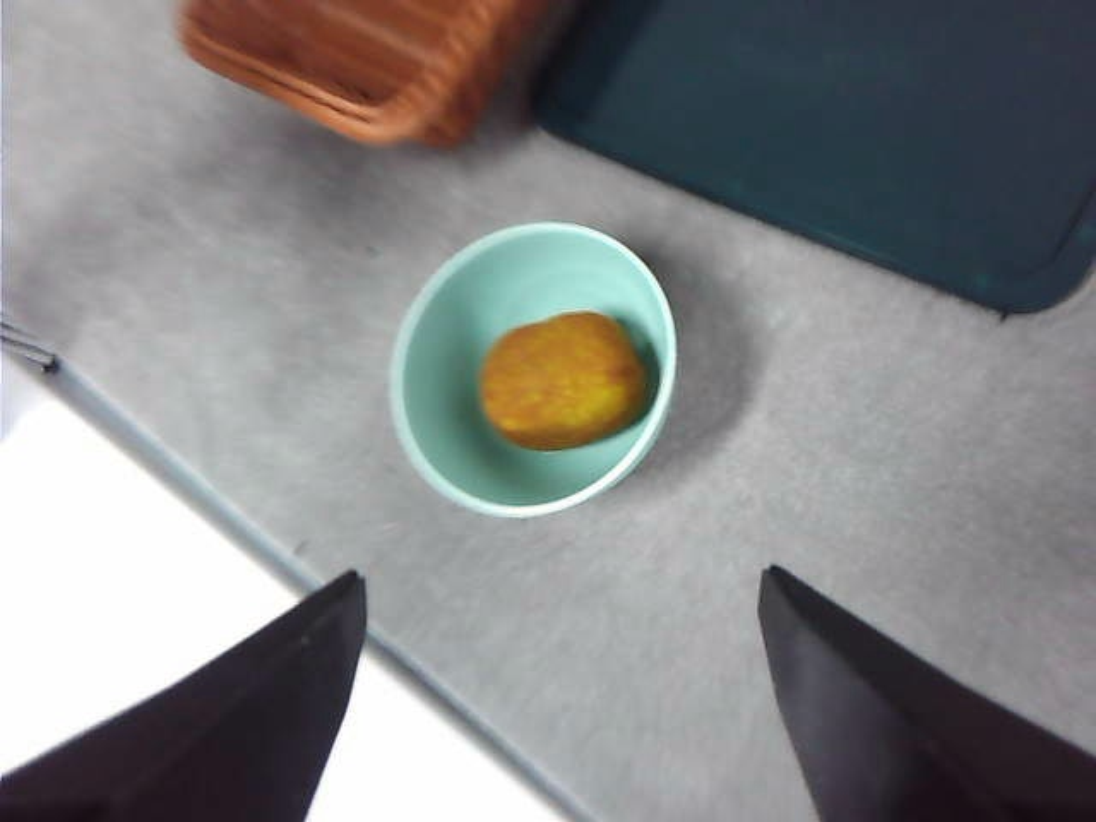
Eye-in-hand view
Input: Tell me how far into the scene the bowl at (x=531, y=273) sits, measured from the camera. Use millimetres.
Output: 342 millimetres.
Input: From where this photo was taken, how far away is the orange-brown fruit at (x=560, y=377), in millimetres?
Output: 312 millimetres.
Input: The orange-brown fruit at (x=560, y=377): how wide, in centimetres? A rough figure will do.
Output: 7 centimetres.
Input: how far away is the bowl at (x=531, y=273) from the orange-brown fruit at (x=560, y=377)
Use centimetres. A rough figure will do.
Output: 6 centimetres.
